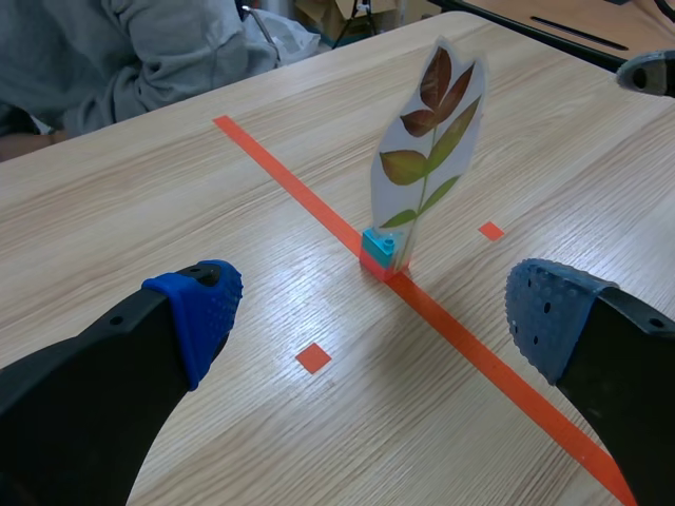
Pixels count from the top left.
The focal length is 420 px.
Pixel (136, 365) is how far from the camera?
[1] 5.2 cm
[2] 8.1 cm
2
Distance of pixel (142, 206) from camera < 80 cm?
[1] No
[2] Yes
2
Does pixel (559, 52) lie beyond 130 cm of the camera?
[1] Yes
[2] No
2
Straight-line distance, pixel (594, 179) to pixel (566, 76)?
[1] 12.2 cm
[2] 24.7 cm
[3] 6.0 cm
2
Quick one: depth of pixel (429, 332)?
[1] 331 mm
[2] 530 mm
1
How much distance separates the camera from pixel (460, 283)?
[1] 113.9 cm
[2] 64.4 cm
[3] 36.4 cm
3
